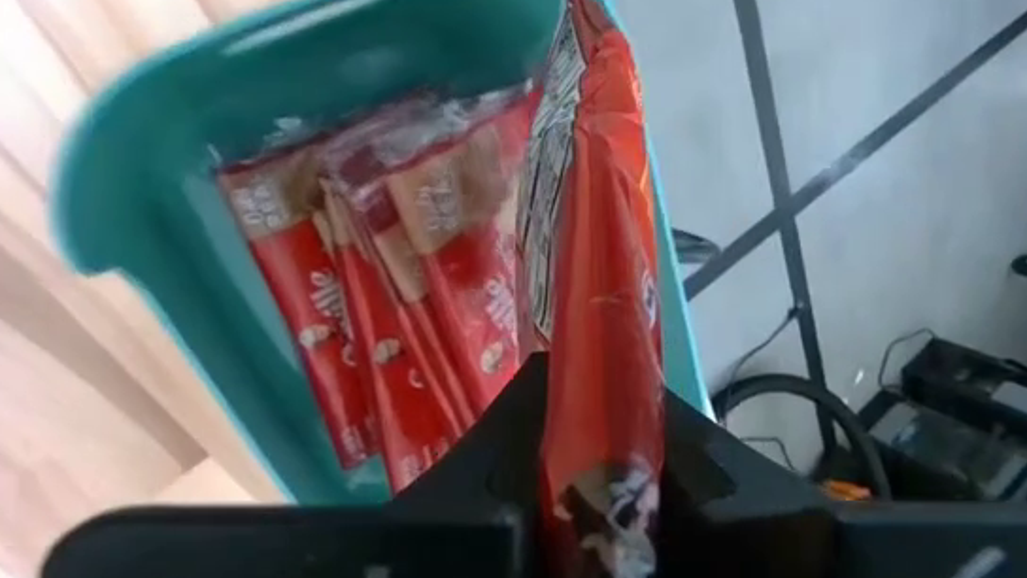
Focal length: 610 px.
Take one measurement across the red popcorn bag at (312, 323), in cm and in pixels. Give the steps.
Real span ≈ 14.5 cm
Edges: (261, 157), (356, 464)
Apparent span = √((356 − 261)² + (464 − 157)²) = 321 px
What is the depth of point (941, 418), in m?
2.053
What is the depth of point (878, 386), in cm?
222.1
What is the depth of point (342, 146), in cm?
24.7
